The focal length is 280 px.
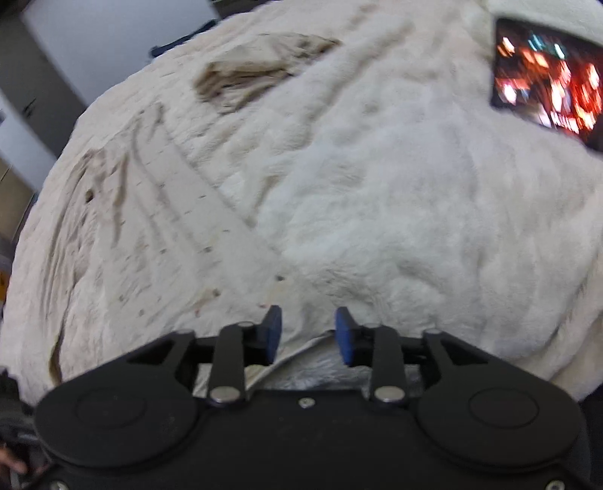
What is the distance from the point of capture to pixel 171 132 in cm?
54.2

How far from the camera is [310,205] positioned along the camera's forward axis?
0.942 ft

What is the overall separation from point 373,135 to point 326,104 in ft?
0.389

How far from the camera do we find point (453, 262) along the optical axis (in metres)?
0.206

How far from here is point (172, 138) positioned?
51.6 cm

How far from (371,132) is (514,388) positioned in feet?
1.096

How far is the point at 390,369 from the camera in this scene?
67 mm

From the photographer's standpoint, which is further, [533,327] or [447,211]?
[447,211]

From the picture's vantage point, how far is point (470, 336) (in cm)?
18.0

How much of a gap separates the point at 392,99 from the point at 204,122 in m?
0.370

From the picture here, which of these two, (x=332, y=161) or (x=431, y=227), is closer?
(x=431, y=227)

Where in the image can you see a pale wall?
[97, 45]

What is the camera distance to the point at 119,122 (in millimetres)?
713

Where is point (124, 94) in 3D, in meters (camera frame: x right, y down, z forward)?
(-0.904, -0.742, 0.988)

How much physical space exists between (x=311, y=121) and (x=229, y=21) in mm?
1113

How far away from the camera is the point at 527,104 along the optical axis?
0.836 ft

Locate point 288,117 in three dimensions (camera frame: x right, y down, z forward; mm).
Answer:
(-33, -201, 402)

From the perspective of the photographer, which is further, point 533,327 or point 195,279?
point 195,279
